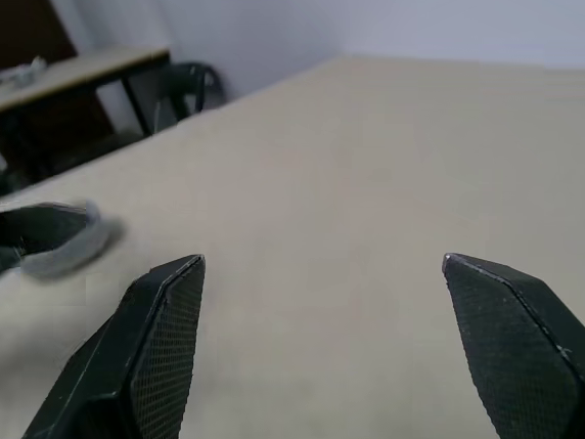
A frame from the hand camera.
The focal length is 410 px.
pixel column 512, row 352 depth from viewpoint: 73 mm
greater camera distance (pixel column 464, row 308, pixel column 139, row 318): Pixel column 464, row 308
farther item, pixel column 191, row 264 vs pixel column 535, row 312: Pixel column 191, row 264
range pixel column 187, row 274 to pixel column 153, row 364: 24 mm
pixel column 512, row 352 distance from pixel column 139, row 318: 67 mm
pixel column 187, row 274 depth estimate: 87 mm
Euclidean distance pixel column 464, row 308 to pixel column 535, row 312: 23 mm
